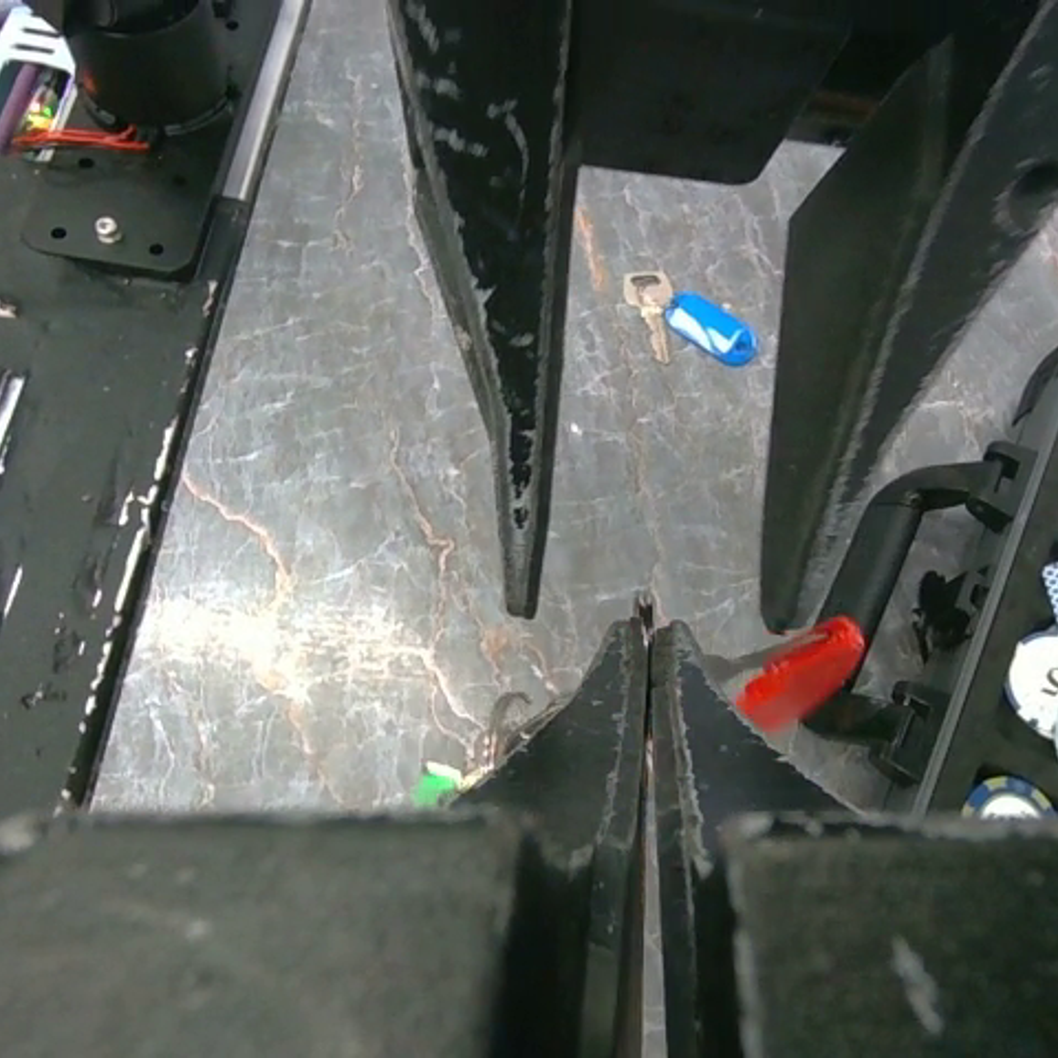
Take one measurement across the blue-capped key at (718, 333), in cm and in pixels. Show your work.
Real span: about 4.8 cm
Opposite edges: (670, 301), (752, 356)
Span in pixels = sqrt((752 - 670)^2 + (356 - 301)^2) = 99 px
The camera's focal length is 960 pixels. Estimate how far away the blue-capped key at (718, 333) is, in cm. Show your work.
Depth = focal length * real span / span in pixels = 960 * 4.8 / 99 = 46.5 cm
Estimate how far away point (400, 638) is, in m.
0.382
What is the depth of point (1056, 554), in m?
0.402
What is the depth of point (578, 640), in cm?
39.7
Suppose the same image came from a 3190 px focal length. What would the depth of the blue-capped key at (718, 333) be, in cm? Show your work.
Depth = focal length * real span / span in pixels = 3190 * 4.8 / 99 = 154.7 cm
